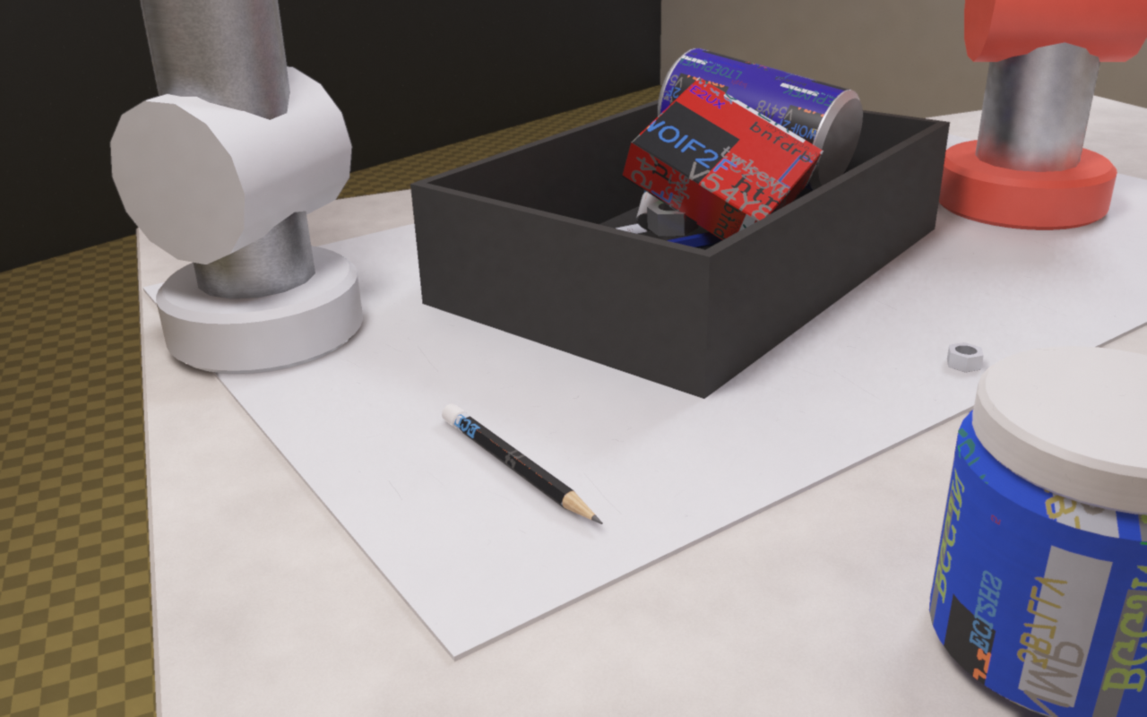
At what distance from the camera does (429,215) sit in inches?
22.82

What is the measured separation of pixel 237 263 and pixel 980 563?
15.28 inches

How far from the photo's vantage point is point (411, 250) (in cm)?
69.6

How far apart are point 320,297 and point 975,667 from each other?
36.5cm

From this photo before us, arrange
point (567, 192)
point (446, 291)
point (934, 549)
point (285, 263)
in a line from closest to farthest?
point (934, 549), point (285, 263), point (446, 291), point (567, 192)

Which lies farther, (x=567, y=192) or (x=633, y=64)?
(x=633, y=64)

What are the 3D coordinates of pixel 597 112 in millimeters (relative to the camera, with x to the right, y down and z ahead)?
(99, -1021, 4214)

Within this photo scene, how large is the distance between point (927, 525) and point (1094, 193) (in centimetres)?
39.5

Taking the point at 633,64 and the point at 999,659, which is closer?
the point at 999,659

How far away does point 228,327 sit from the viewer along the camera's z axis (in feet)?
1.711

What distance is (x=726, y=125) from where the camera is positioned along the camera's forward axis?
58.1 cm

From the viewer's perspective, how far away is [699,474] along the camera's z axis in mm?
442

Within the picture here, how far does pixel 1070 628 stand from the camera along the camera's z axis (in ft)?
0.973

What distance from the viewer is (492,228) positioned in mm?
551

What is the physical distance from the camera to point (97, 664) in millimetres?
1411

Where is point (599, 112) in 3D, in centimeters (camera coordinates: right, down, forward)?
(11.0, -102.1, 421.3)

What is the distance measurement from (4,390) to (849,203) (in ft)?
6.829
